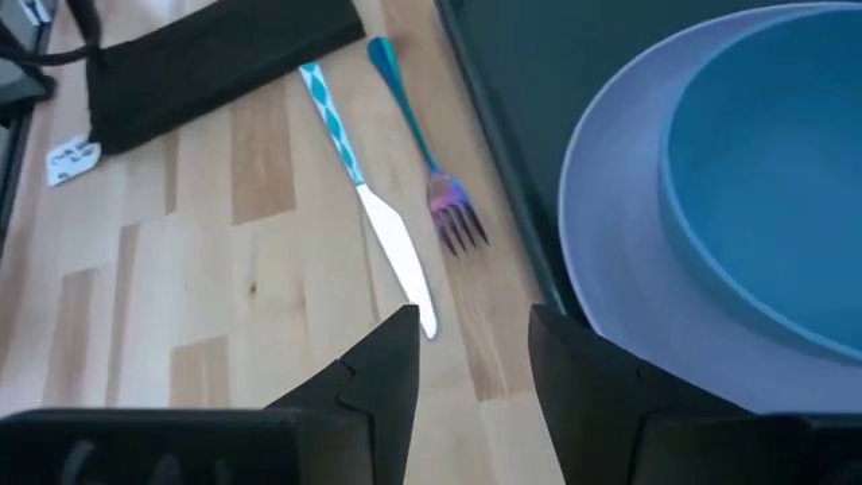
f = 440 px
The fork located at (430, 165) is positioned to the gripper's left.
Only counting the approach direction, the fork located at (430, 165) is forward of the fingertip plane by 0.192 meters.
